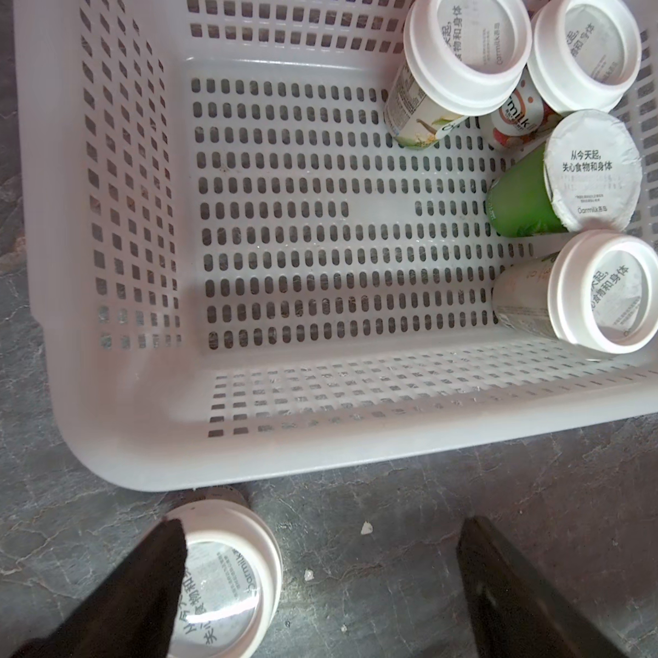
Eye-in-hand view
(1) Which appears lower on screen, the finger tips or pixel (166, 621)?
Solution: Pixel (166, 621) is lower in the 2D image.
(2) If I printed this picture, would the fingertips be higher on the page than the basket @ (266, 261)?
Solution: No.
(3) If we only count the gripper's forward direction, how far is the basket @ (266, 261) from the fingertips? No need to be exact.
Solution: Roughly 181 mm ahead of the tips.
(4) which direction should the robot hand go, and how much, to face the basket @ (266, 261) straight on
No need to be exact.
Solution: 38 mm left and 11 mm up in the end effector's frame.
